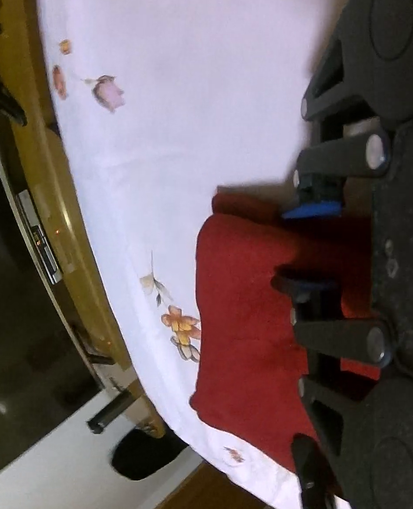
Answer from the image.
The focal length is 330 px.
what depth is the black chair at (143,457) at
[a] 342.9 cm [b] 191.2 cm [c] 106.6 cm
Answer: [b]
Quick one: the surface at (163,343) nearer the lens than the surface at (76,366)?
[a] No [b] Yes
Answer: [b]
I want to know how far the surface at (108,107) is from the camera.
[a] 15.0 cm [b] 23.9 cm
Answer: [b]
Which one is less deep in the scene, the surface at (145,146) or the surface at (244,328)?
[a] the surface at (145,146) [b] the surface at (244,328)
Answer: [b]
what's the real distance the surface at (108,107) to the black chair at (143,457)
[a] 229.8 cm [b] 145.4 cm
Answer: [a]
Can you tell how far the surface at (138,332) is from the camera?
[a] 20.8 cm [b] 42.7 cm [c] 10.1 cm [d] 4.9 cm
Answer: [b]
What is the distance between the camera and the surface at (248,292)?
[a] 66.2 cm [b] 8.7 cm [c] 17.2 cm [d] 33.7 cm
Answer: [c]
